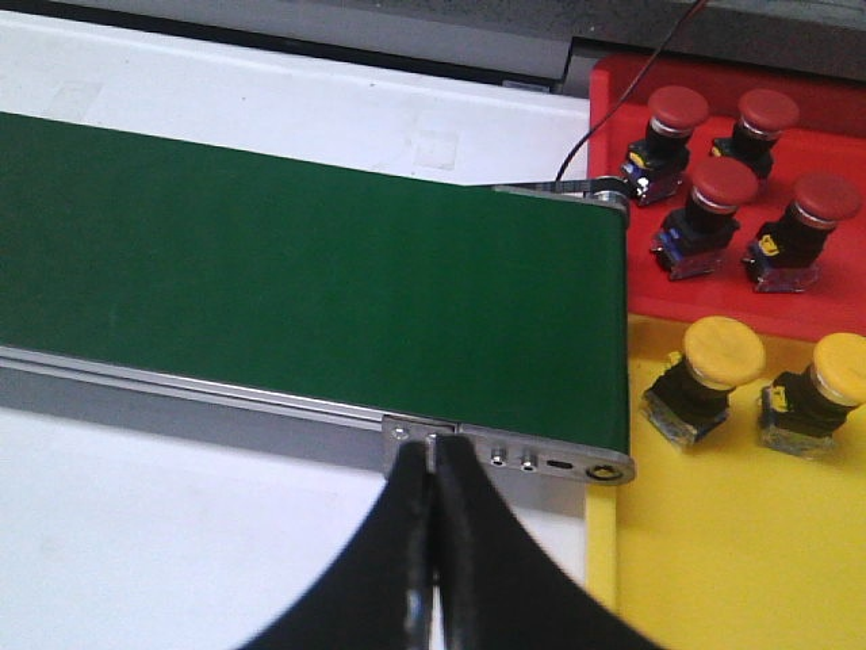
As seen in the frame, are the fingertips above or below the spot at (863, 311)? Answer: Below
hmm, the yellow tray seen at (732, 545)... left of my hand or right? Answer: Right
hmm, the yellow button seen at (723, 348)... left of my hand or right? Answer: Right
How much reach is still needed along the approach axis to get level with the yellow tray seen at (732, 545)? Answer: Around 172 millimetres
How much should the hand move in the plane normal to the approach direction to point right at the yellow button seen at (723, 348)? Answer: 138 millimetres right, 57 millimetres down
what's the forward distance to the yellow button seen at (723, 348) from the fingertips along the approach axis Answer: Around 188 millimetres
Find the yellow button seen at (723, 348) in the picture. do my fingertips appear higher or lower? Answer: Lower
